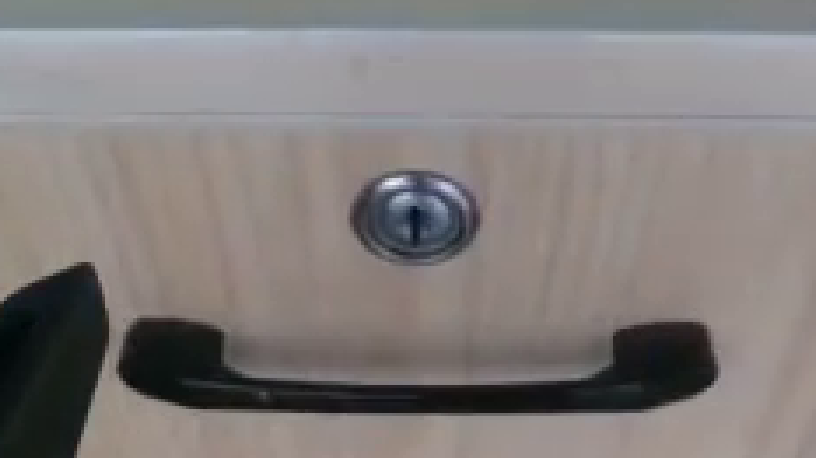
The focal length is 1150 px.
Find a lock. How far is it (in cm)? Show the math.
Position in the image: (415, 218)
Edge pixels: (351, 218), (478, 218)
Size in the image = 478 - 351 = 127 px
True size ~ 2.5 cm
Distance from the camera = focal length * true size / size in the image = 1150 * 2.5 / 127 = 22.6 cm
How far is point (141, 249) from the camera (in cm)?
23.7
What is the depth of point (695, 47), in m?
0.203
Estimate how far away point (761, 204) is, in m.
0.229
